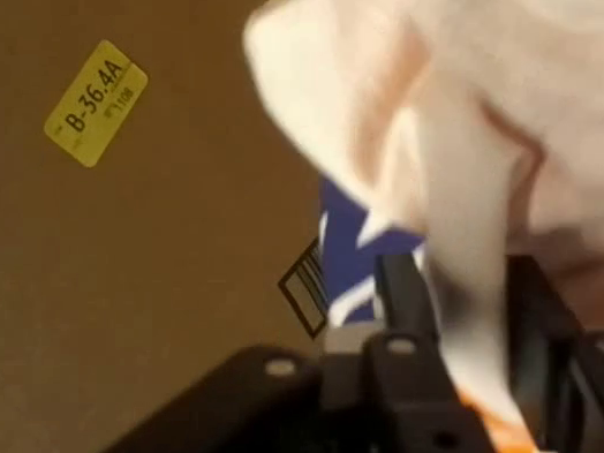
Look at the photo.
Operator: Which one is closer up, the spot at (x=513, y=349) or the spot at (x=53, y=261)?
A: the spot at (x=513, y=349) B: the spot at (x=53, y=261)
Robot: A
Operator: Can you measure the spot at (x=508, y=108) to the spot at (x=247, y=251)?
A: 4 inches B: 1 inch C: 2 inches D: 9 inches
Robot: D
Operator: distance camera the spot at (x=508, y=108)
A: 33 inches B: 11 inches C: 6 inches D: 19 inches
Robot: C
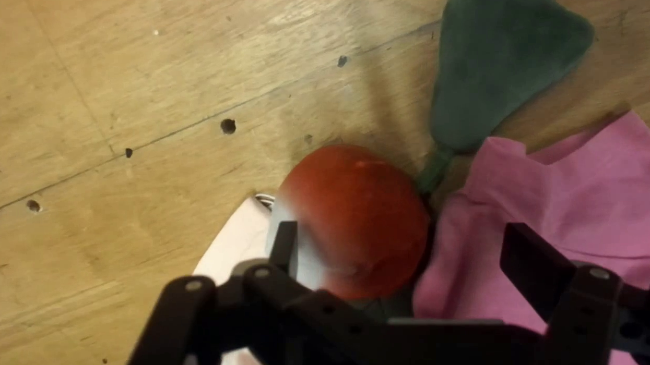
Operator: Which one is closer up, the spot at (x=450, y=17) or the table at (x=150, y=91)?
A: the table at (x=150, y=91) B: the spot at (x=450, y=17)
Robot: B
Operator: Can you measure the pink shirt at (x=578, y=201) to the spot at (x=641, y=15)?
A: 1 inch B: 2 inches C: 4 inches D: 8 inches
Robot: C
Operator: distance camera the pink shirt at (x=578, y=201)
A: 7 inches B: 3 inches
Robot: A
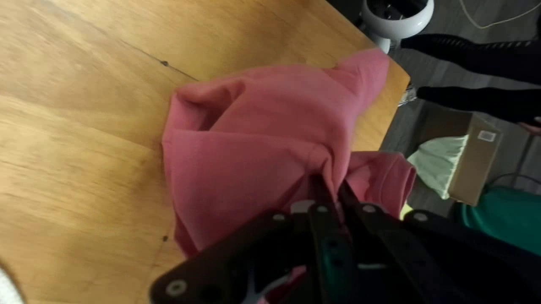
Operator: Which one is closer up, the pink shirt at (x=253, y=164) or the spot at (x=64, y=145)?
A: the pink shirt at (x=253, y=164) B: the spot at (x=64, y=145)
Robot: A
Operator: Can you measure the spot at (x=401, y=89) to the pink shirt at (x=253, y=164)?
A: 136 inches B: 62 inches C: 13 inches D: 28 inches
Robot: C
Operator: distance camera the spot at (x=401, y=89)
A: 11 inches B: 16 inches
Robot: B
